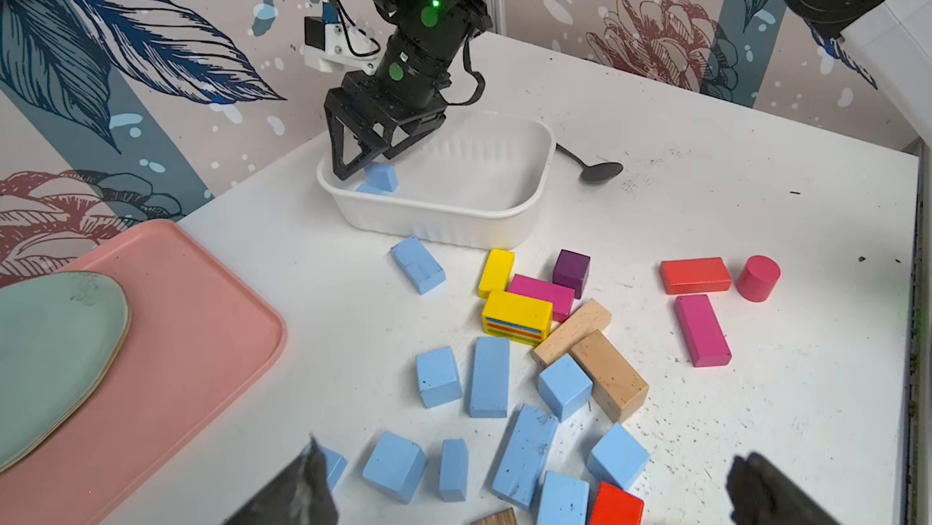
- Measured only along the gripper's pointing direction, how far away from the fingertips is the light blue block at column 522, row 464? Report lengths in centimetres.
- 13.9 cm.
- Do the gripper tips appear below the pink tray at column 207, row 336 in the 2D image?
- Yes.
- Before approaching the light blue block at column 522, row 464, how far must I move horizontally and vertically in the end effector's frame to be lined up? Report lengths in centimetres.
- Left: 0.2 cm; down: 18.9 cm.
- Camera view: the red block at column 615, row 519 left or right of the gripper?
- Right.
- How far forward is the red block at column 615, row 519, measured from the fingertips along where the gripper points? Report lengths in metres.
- 0.100 m.
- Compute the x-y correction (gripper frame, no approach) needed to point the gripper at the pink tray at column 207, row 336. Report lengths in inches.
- Left: 11.5 in; down: 6.8 in.
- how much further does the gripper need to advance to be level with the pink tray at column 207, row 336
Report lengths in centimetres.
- 24.7 cm.
